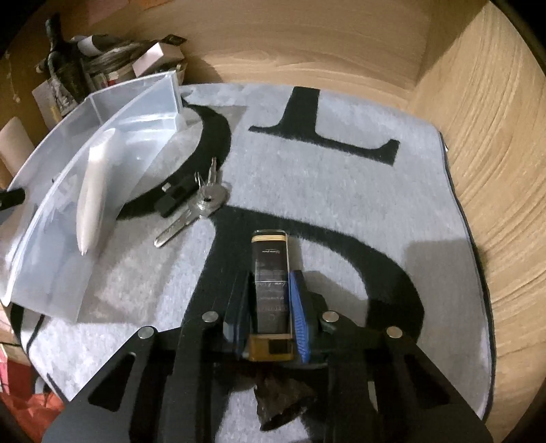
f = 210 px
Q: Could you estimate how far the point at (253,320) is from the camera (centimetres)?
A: The point at (253,320) sits 10.6 cm from the camera.
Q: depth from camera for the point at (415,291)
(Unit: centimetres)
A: The distance from the camera to the point at (415,291) comes out to 11.8 cm.
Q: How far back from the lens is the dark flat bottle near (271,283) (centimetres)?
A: The distance between the lens and the dark flat bottle near (271,283) is 11.5 cm.
